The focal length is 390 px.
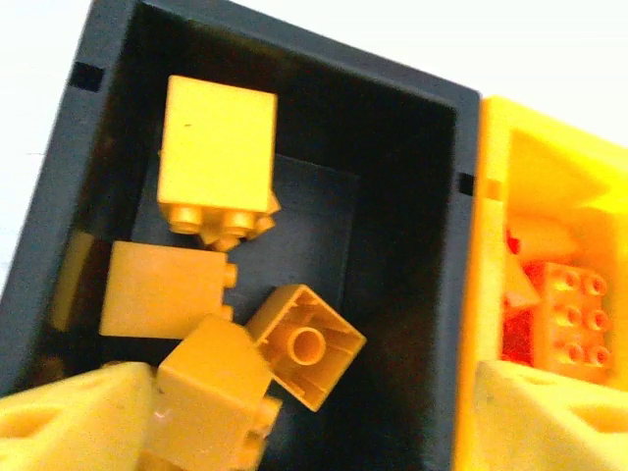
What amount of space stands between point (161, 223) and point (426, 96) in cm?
11.6

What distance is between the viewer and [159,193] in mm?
108

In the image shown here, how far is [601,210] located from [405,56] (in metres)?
0.131

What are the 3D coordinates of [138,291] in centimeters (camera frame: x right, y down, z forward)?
(-5.7, 1.9, 13.0)

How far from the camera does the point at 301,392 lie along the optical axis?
13.8cm

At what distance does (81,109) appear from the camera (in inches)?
3.63

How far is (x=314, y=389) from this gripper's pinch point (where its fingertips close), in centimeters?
5.0

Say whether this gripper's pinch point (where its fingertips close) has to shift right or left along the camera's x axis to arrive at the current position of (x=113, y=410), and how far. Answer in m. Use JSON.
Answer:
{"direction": "left", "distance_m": 0.041}

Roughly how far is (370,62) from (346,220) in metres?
0.085

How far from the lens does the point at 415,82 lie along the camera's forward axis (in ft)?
0.405

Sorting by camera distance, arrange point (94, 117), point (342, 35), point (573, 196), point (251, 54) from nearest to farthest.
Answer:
point (94, 117)
point (251, 54)
point (573, 196)
point (342, 35)

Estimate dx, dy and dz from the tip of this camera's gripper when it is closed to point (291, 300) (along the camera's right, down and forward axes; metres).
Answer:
(-0.007, -0.012, 0.044)

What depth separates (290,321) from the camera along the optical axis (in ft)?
0.480

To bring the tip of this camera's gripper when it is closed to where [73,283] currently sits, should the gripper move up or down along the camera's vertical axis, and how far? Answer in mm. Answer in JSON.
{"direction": "up", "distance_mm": 23}

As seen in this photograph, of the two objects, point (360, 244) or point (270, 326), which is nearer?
point (270, 326)

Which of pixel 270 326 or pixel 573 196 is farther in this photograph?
pixel 573 196

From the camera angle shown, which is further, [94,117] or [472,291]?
[472,291]

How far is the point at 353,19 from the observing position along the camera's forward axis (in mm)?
212

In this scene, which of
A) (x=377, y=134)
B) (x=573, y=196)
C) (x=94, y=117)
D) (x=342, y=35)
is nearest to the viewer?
(x=94, y=117)

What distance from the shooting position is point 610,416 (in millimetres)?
70

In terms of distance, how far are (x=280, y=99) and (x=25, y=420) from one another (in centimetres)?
11.4

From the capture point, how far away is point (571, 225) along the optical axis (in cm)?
19.9

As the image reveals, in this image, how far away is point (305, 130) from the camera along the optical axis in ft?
0.516

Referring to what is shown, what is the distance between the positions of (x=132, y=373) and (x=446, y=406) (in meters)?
0.086

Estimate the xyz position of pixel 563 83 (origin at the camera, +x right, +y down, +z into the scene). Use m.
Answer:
(0.171, -0.102, 0.255)

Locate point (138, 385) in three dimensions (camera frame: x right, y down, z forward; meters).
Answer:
(-0.039, 0.034, 0.088)

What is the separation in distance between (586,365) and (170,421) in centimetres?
17.6
